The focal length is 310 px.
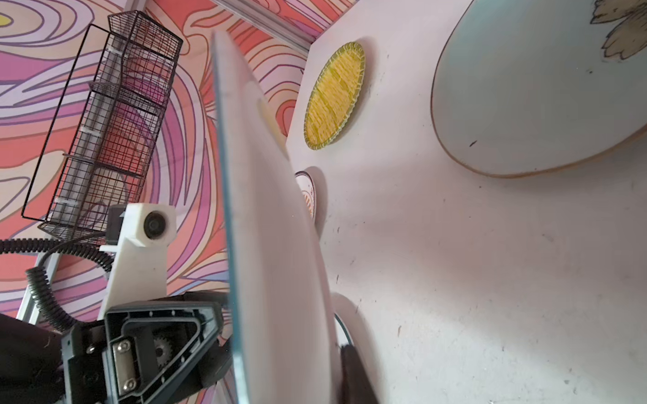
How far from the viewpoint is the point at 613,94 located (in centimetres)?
20.0

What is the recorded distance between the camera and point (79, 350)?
0.639 feet

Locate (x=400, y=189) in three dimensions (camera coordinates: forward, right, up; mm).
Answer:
(354, 88, 14)

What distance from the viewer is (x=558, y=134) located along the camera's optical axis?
0.730 ft

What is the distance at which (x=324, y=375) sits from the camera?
0.07m

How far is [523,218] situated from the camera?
232 millimetres

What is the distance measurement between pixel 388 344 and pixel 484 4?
0.33 meters

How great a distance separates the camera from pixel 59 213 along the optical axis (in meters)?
0.55

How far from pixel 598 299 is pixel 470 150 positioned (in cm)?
13.2

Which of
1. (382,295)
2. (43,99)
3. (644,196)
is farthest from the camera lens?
(43,99)

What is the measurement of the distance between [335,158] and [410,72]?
168 millimetres

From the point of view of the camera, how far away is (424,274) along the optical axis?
0.30m

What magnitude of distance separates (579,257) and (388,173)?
207mm

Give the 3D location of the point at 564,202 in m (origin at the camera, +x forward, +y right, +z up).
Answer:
(0.211, 0.164, 0.001)

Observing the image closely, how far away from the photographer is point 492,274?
242mm

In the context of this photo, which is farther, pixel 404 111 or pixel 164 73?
pixel 164 73

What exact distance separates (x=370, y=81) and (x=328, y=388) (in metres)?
0.46

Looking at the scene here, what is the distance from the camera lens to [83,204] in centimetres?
56.0

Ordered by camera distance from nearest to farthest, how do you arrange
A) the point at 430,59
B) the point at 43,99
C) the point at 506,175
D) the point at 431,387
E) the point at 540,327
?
the point at 540,327, the point at 506,175, the point at 431,387, the point at 430,59, the point at 43,99

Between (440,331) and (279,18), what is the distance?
736mm

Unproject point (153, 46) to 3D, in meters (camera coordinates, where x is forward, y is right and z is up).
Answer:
(0.600, -0.340, 0.291)

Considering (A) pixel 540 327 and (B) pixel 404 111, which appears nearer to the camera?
(A) pixel 540 327
